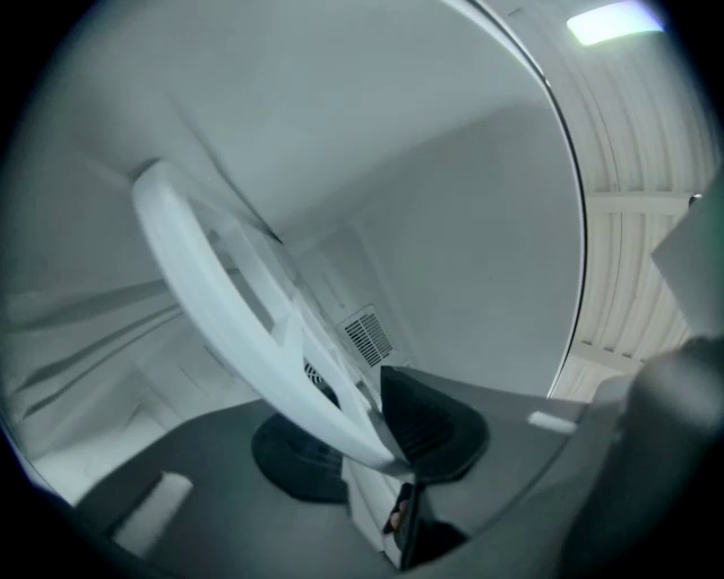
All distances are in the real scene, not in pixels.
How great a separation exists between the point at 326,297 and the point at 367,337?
8.3cm

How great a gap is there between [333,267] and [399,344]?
0.158 metres

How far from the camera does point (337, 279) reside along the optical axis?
0.209m

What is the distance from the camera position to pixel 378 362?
25.3 centimetres

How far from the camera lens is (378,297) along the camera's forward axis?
231 millimetres

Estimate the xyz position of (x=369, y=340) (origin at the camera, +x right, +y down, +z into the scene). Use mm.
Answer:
(7, 76, 240)

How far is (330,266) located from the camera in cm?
20.4

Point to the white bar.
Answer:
(226, 305)

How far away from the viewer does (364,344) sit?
0.780 ft

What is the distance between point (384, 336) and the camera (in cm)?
24.8

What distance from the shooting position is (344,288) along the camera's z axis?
0.701ft

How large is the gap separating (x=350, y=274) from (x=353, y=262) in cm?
1.5

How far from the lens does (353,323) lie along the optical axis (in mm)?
225

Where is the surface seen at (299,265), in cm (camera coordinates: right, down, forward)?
(-7.5, -2.7, 18.8)
